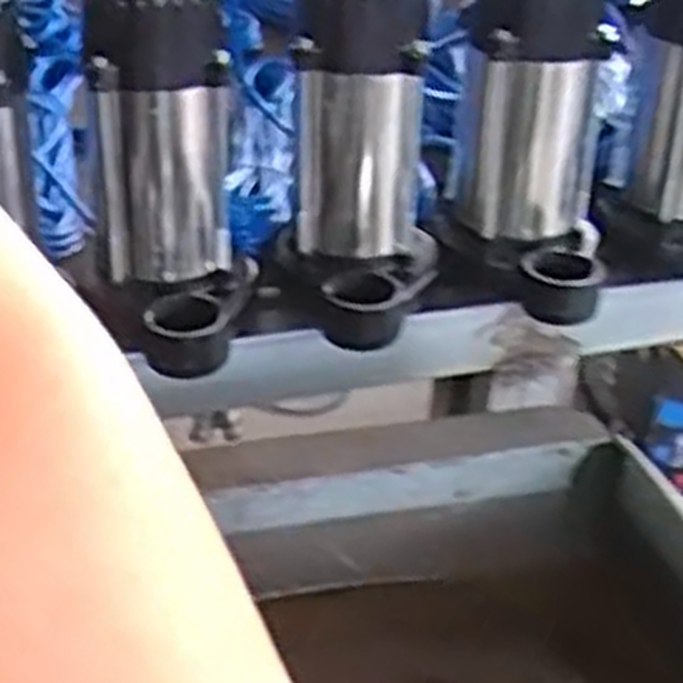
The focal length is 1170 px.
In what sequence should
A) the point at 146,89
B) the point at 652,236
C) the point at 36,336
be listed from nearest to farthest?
the point at 36,336, the point at 146,89, the point at 652,236

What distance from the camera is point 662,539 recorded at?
0.694m

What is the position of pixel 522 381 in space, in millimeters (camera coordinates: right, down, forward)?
(139, 31, 911)

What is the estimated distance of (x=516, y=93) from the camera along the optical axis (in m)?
0.839

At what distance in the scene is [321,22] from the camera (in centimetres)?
76.4

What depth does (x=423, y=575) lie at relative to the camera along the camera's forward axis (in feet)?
2.473

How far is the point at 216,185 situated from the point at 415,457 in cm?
22.9

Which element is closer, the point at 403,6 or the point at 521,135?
the point at 403,6

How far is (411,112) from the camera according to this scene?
0.825m

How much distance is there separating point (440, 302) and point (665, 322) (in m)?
0.188

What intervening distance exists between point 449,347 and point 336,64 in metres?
0.231

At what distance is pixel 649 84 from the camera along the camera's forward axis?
3.063 ft

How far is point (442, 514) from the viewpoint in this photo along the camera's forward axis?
739 mm

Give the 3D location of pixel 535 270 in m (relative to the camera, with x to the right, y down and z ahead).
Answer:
(0.137, -0.051, 0.835)

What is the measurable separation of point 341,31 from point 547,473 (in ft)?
1.025

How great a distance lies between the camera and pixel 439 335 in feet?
2.846

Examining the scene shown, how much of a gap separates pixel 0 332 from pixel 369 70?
0.533 meters

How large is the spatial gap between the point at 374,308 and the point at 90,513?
511 mm

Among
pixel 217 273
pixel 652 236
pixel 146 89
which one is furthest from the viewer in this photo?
pixel 652 236

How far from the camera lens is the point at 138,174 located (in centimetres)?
79.0

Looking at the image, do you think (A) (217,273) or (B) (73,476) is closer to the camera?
(B) (73,476)

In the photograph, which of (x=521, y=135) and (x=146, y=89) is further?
(x=521, y=135)

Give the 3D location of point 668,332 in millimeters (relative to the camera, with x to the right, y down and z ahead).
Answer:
(254, -8, 924)
